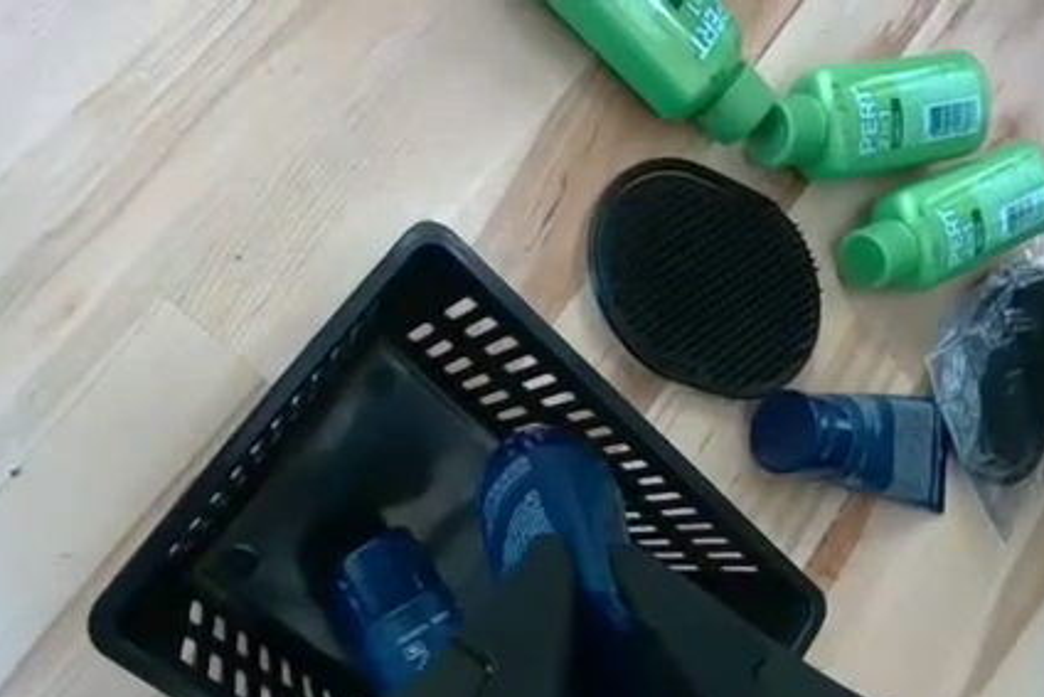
estimated width of the dark blue tube at <850, 444> = 3 centimeters
the black ridged disc at <707, 279> / the dark blue tube at <850, 444> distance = 7 centimeters
